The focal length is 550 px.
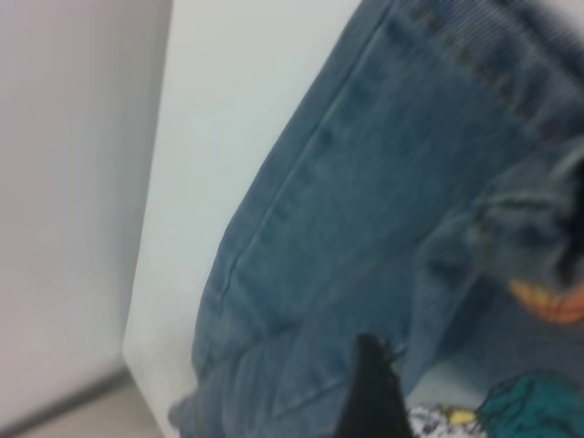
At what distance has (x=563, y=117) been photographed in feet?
0.444

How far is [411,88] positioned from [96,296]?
0.521m

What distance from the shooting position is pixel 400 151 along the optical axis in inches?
7.09

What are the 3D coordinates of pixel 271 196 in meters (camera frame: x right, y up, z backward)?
(-0.007, 0.012, -0.252)

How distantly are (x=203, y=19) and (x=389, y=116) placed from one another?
11.3 centimetres

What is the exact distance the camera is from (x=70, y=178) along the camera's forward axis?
15.68 inches

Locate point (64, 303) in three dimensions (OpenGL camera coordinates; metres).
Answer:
(-0.230, -0.082, -0.579)

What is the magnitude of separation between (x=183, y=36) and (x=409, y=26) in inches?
5.69

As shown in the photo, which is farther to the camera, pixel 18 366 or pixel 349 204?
pixel 18 366

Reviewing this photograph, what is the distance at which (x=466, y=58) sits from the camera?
0.147 meters

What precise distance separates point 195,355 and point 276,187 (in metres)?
0.255

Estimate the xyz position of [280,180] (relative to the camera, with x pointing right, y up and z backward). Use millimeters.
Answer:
(-3, 19, -241)

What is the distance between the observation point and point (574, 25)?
13.1 centimetres

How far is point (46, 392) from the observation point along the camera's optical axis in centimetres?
80.8

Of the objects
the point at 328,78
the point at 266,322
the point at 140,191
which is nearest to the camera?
the point at 328,78

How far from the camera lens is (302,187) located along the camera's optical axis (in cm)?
23.0

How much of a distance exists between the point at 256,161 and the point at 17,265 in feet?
0.975

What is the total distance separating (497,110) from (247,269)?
18.6 cm

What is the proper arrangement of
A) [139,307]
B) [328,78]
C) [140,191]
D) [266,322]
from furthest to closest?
[139,307]
[140,191]
[266,322]
[328,78]

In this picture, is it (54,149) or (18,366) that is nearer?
(54,149)

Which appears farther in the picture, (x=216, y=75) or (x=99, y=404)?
(x=99, y=404)

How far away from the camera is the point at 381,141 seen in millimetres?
183

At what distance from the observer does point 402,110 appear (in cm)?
17.1
